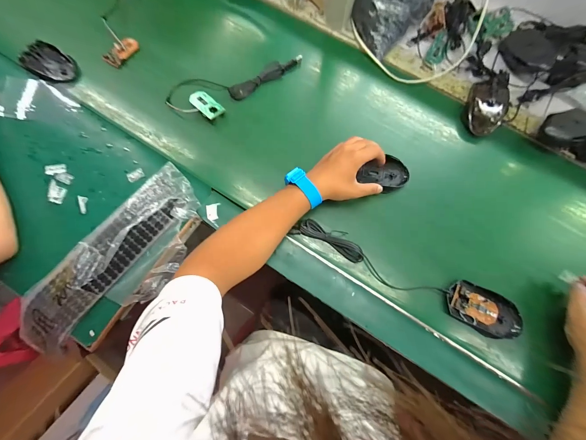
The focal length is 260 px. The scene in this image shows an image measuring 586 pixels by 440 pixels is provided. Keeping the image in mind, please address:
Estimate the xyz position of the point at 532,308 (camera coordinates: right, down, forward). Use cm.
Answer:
(37.8, 13.9, 40.5)

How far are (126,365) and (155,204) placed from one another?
0.247 meters

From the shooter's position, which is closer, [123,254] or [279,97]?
[123,254]

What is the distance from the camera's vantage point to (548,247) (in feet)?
1.775

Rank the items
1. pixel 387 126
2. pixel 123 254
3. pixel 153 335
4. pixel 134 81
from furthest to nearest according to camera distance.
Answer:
1. pixel 134 81
2. pixel 387 126
3. pixel 123 254
4. pixel 153 335

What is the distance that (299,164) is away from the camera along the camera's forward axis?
0.573 meters

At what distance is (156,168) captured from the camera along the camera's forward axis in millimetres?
448

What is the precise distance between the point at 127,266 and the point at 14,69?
47.4cm

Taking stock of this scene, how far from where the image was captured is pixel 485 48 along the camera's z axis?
0.535 m

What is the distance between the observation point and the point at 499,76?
1.641 feet

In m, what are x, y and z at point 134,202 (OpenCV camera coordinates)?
(-0.258, -0.029, 0.420)

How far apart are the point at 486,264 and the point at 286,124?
1.523 feet

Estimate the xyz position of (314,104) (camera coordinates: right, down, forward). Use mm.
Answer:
(44, -238, 531)

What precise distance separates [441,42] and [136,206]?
0.656 m

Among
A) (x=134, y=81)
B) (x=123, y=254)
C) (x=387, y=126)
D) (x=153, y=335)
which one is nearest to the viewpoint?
(x=153, y=335)

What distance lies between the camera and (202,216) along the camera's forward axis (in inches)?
16.52

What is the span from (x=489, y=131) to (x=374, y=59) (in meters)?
0.254

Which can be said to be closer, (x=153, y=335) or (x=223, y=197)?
(x=153, y=335)

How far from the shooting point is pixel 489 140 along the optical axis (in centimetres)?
48.3

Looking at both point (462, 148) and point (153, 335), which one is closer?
point (153, 335)

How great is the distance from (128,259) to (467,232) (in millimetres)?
598

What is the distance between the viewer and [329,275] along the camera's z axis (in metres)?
0.414

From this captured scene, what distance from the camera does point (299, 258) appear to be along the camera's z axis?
419 millimetres
